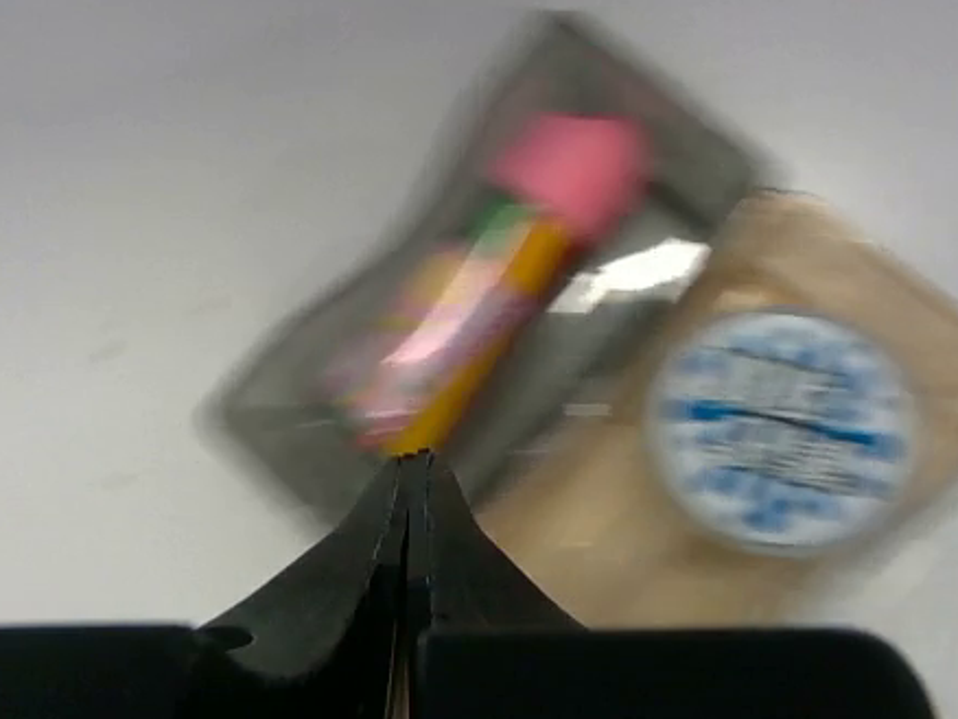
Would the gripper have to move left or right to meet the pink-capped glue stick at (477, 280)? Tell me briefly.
The pink-capped glue stick at (477, 280)? right.
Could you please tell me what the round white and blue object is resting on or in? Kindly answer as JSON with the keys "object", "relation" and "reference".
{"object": "round white and blue object", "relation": "on or in", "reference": "tan item"}
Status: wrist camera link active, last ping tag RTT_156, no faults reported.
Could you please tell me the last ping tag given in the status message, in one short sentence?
The last ping tag is RTT_156.
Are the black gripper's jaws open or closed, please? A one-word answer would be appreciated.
Closed
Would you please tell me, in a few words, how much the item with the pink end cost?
Can't tell from the photo.
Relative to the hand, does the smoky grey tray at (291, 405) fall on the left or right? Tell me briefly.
Left, judging by the image.
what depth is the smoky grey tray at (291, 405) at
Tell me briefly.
0.310 m or so.
